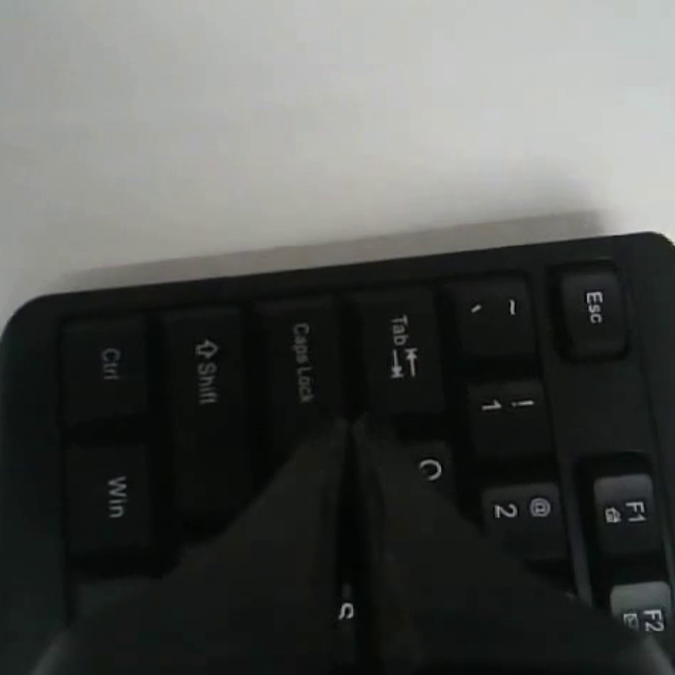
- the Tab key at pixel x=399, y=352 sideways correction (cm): right 1.0
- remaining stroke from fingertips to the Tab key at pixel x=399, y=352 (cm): 2.2
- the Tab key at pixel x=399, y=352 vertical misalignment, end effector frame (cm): up 1.8
